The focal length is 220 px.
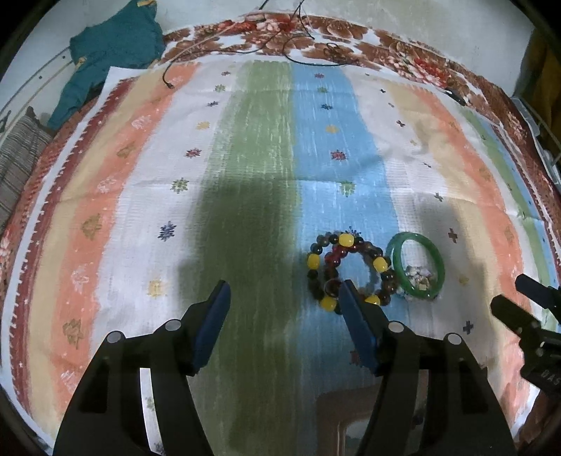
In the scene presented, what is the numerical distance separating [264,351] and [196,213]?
149 millimetres

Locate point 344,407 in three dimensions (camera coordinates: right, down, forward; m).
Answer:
(0.053, 0.156, 0.138)

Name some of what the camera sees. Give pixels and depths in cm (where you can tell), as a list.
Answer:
- green bangle (417, 266)
- teal garment (116, 48)
- brown floral blanket (350, 31)
- beaded bracelets (346, 270)
- striped cloth (252, 147): 25.9 cm

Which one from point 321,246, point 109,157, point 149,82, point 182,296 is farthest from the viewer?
point 149,82

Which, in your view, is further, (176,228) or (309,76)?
(309,76)

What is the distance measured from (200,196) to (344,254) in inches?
6.38

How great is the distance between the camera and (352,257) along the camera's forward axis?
202 mm

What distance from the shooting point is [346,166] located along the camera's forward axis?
0.828 ft

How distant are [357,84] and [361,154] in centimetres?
24.4

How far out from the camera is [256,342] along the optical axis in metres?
0.161

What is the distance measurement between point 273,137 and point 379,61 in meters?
0.515

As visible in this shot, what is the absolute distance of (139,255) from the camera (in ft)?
0.608

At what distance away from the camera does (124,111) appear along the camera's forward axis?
1.002 ft

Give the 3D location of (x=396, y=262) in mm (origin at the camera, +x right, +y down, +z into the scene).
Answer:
(108, 29, 187)

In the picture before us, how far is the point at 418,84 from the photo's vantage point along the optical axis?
42.4 centimetres

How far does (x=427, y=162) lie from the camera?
26.7 centimetres

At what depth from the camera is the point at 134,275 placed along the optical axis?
176mm

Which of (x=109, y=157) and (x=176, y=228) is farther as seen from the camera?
(x=109, y=157)
